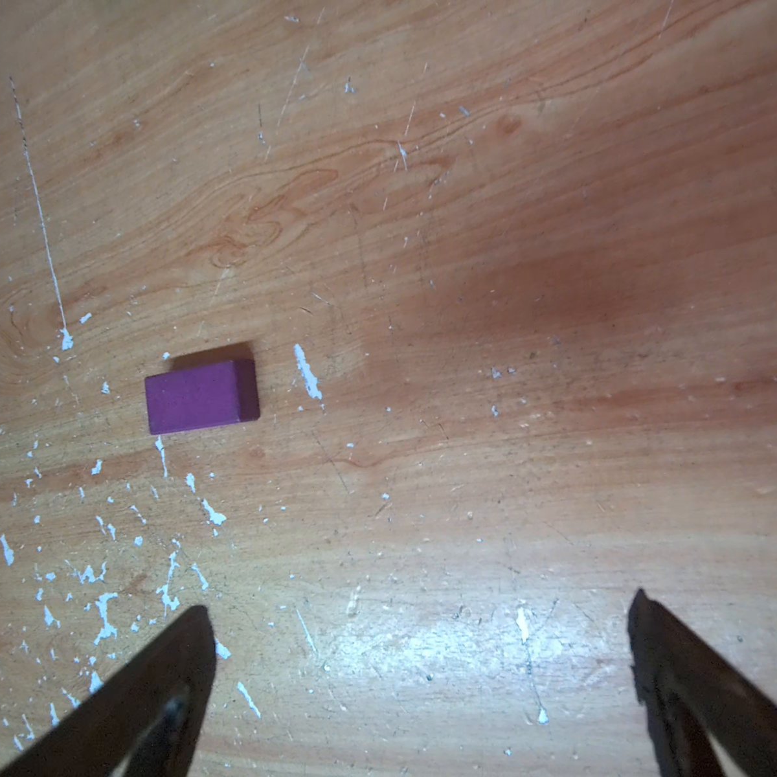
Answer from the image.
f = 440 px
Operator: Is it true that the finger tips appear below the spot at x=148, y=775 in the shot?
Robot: No.
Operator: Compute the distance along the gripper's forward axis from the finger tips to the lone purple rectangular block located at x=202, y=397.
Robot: I'd say 4.9 inches.
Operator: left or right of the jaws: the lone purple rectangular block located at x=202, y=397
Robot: I'd say left.
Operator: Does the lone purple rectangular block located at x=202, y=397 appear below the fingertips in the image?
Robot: No.
